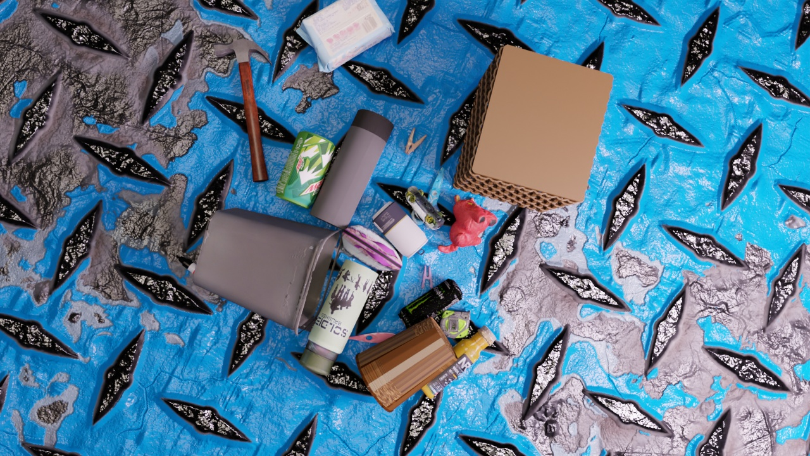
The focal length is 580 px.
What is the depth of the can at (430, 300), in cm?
120.9
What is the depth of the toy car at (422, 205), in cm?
121.4
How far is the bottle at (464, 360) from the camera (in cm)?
120.8
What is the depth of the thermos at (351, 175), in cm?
119.8
